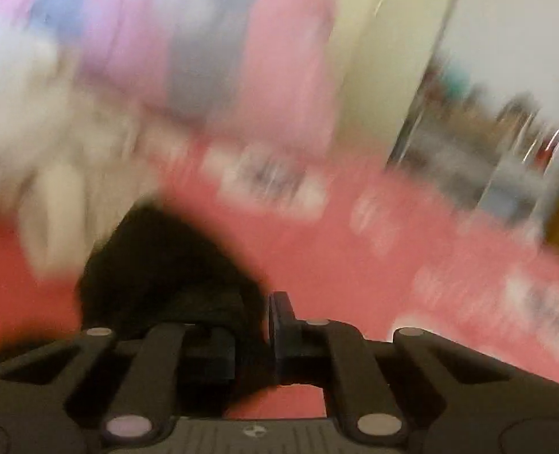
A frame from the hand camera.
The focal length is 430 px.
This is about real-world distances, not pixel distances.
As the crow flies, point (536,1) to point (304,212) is 2.139 m.
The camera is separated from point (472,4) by 1.913 m.
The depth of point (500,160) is 1.798 m.
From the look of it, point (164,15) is 0.662 m from the camera.
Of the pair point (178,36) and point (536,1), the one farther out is point (536,1).
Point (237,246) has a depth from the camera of 0.499 m.
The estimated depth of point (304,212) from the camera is 0.666 m.
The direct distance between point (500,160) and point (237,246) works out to 1.725 m.
